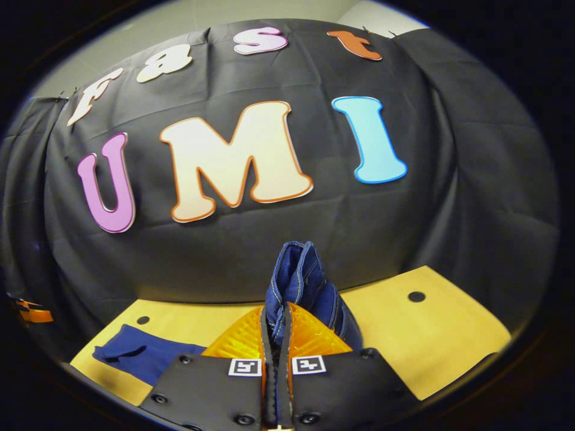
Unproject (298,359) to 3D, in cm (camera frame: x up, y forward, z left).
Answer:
(-6.9, 5.9, -0.6)

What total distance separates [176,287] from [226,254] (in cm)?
23.4

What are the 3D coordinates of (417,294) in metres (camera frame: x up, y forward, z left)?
(-0.249, 0.408, -0.374)

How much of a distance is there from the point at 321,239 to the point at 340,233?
0.055 m

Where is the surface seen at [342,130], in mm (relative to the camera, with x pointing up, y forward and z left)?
(263, 465, -153)

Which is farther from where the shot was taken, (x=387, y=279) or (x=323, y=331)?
(x=387, y=279)

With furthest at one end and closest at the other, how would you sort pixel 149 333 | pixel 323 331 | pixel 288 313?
pixel 149 333 > pixel 288 313 > pixel 323 331

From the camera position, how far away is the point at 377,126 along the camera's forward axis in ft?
1.531

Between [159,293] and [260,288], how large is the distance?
36.7 cm

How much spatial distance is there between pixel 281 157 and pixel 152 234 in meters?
0.423

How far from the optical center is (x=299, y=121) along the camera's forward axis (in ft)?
1.492

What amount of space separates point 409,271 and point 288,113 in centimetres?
67.9

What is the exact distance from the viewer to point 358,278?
1.726 feet

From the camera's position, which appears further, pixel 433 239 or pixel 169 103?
pixel 433 239

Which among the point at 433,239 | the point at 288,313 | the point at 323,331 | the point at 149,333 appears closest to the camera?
the point at 323,331

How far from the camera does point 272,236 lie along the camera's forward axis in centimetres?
47.3

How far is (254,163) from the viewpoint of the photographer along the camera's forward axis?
0.447m

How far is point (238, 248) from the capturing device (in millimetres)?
471

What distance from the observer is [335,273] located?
51.3 cm

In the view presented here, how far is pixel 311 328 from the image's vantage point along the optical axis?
92 mm

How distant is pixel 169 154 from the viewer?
1.362 ft

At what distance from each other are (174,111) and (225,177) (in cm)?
29.3

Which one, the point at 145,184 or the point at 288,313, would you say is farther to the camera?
the point at 145,184
